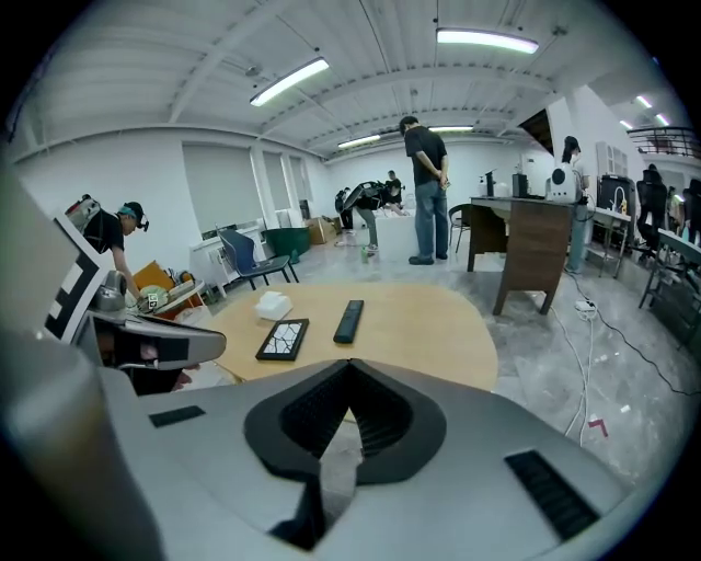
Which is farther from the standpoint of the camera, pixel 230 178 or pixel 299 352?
pixel 230 178

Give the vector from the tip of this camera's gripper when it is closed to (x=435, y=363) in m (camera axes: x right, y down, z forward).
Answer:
(0.183, 0.121, 0.185)

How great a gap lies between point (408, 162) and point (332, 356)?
555.0 centimetres

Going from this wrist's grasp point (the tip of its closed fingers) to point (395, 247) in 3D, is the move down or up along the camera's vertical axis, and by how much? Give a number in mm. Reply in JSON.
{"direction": "up", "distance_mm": 449}

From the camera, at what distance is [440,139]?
1.316 metres

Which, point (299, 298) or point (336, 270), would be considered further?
point (336, 270)

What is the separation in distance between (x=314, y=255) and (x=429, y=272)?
7.129 ft

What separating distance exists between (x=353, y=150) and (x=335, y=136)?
3.693 ft

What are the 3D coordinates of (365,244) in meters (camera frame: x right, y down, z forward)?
(0.329, -0.669, 3.269)

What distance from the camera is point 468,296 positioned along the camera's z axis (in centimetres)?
115.5

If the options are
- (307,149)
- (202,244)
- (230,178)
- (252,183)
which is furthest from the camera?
(307,149)

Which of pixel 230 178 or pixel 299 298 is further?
pixel 230 178

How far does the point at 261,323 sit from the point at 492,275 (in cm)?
194.4

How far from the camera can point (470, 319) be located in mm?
374

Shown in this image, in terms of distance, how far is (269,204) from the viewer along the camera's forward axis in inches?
130.80

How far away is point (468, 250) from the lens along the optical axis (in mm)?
2065

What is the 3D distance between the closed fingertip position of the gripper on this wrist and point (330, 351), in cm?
29.8

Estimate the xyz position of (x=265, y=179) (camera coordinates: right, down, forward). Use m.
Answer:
(-1.847, -2.194, 3.102)

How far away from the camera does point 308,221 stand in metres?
3.999

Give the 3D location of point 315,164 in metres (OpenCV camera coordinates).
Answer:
(-1.079, -3.707, 4.720)

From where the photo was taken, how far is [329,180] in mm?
5294

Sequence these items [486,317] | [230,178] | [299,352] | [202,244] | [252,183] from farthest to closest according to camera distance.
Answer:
1. [252,183]
2. [230,178]
3. [202,244]
4. [486,317]
5. [299,352]

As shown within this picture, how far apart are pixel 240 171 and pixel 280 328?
3.640 m

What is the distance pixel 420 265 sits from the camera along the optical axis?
6.170 feet

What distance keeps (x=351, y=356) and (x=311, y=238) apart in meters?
4.073

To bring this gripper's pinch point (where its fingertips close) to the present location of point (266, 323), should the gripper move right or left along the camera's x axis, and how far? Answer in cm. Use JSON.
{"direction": "left", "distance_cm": 27.2}

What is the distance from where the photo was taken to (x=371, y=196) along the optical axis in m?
2.315
